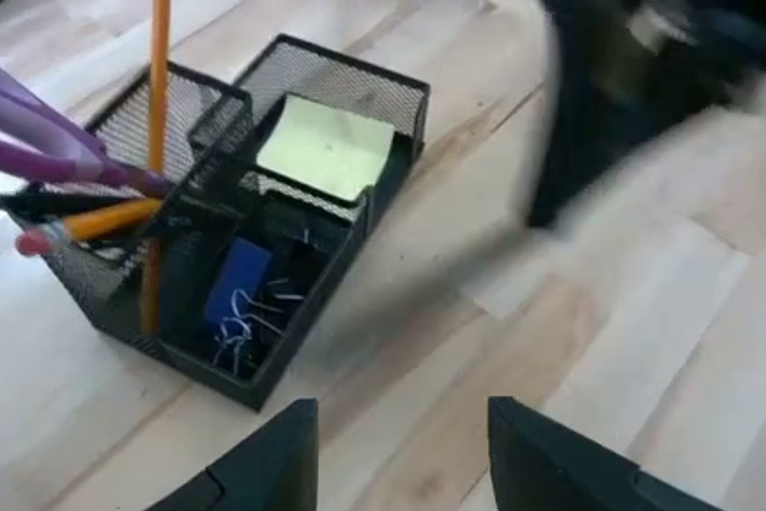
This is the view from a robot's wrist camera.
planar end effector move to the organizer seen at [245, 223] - 67 millimeters left / 2 millimeters up
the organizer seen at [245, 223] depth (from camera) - 298 millimeters
